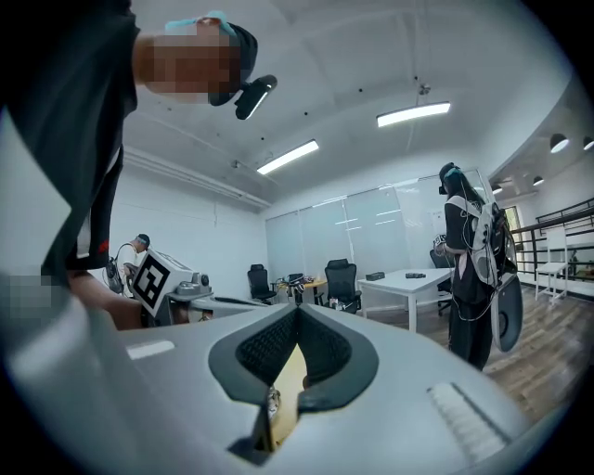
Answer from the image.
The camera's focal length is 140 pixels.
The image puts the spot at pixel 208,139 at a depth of 2.23 meters.
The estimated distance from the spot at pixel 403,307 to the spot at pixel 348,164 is 2.98 meters.
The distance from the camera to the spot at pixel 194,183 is 2.07 meters.
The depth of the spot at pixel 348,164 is 2.75 meters.
